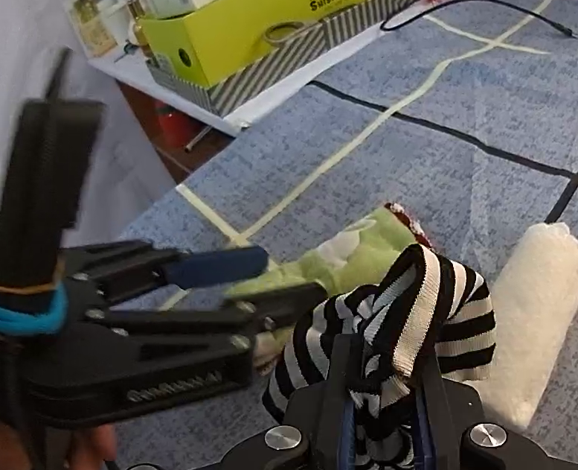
**Question:** What's the camera depth reading for the point at column 118, row 178 (metres)?
**Answer:** approx. 1.107m

**Question:** So how far is the point at column 518, row 297 from the striped cloth at column 408, row 318 (metres)?
**Answer:** approx. 0.121m

**Question:** What's the z-distance of the striped cloth at column 408, row 318 from the camera (metres)?
**Answer:** approx. 0.095m

**Question:** quick q: the point at column 542, row 372 under 0.09m from the cam? Return a boolean.
**Answer:** false

**Question:** What's the depth to the point at column 518, row 297 (metres)?
**Answer:** approx. 0.187m

**Question:** Compute the depth of the point at column 345, row 145 in camera coordinates. [metres]
**Answer:** approx. 0.344m

**Question:** I want to know how far the point at column 507, row 229 is from the camera. [metres]
**Answer:** approx. 0.238m

**Question:** Which of the two, the point at column 252, row 110 or the point at column 349, row 196, is further from the camera?
**Answer:** the point at column 252, row 110

